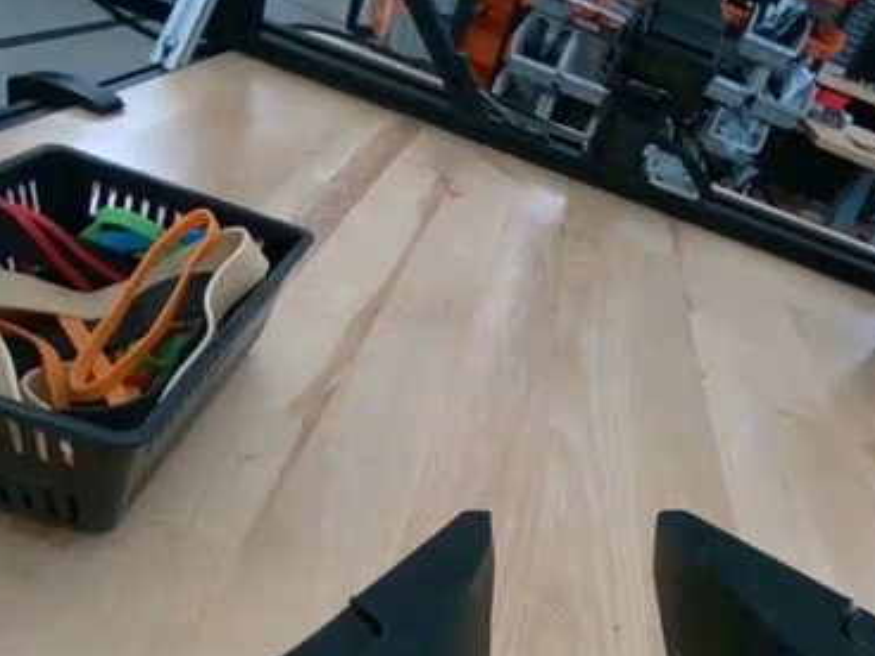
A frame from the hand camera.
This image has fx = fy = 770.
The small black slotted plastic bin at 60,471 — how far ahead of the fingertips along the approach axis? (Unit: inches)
3.7 in

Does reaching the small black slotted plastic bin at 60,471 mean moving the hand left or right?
left

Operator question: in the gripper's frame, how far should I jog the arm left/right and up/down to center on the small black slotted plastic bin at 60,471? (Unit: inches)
5.1 in left / 1.3 in down

